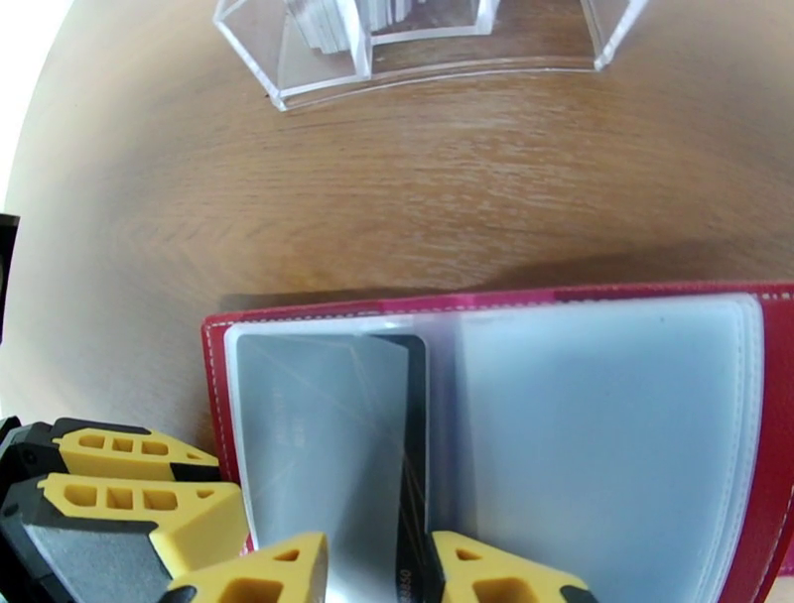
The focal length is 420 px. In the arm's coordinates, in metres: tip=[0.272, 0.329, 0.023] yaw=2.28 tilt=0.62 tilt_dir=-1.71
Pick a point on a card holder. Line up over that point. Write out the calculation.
Card holder: pixel (496, 299)
Where the gripper would land: (402, 534)
Error right in the image ~ 0.019 m
Error up in the image ~ 0.055 m
Image right, in the arm's axes = (cos(yaw), sin(yaw)) = (cos(2.28), sin(2.28)) = (-0.651, 0.759)
Image up, in the arm's axes = (-sin(yaw), cos(yaw)) = (-0.759, -0.651)
Move = error right * image right + error up * image up = 0.019 * (-0.651, 0.759) + 0.055 * (-0.759, -0.651) = (-0.054, -0.021) m
Goal = tip + move = (0.272, 0.329) + (-0.054, -0.021) = (0.218, 0.308) m
Length of the move = sqrt((-0.054)**2 + (-0.021)**2) = 0.058 m
Lined up before the move (within 0.02 m)? 0.058 >= 0.02, so no
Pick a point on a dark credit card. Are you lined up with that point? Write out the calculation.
Dark credit card: pixel (415, 447)
Where the gripper would land: (402, 534)
Error right in the image ~ 0.003 m
Error up in the image ~ 0.023 m
Image right, in the arm's axes = (cos(yaw), sin(yaw)) = (cos(2.28), sin(2.28)) = (-0.651, 0.759)
Image up, in the arm's axes = (-sin(yaw), cos(yaw)) = (-0.759, -0.651)
Move = error right * image right + error up * image up = 0.003 * (-0.651, 0.759) + 0.023 * (-0.759, -0.651) = (-0.019, -0.013) m
Goal = tip + move = (0.272, 0.329) + (-0.019, -0.013) = (0.253, 0.316) m
Length of the move = sqrt((-0.019)**2 + (-0.013)**2) = 0.023 m
Lined up (within 0.02 m)? 0.023 >= 0.02, so no
